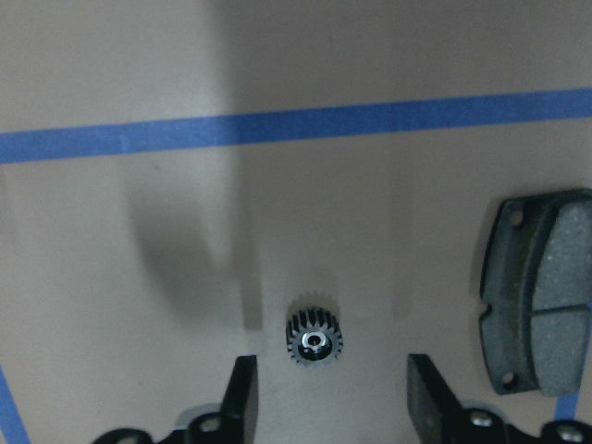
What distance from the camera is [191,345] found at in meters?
0.171

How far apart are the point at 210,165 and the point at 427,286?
0.095 metres

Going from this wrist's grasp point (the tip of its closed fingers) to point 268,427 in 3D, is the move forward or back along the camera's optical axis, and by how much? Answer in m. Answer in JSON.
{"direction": "forward", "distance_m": 0.028}

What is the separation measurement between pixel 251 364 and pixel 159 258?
0.051 m

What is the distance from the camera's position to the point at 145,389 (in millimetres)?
177

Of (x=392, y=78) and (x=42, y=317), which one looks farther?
(x=42, y=317)

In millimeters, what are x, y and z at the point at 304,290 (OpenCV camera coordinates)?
(2, 26, 166)

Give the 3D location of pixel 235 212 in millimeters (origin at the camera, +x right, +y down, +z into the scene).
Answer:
(-23, -4, 154)

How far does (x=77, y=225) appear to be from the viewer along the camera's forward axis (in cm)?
15.1

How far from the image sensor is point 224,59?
136 mm

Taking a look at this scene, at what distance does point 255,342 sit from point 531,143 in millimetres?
127

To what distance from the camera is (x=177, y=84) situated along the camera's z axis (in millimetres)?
138

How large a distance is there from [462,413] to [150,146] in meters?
0.124

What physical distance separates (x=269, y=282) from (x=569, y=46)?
13.2cm

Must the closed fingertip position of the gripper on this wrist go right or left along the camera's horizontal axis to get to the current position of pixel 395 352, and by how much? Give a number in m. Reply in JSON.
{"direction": "right", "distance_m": 0.028}

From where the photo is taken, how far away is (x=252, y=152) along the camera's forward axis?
14.7cm

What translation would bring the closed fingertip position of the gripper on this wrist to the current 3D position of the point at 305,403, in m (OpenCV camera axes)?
(-0.009, 0.020, 0.025)

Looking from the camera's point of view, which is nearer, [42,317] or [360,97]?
[360,97]

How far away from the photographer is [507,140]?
151 mm

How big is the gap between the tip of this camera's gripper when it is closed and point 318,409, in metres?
0.035

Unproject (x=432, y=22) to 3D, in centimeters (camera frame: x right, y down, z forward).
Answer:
(4.3, -6.4, 13.6)

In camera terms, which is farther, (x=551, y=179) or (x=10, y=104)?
(x=551, y=179)

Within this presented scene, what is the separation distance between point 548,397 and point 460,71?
0.495 ft

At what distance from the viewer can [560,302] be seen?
0.537ft

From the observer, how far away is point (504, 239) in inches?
6.30
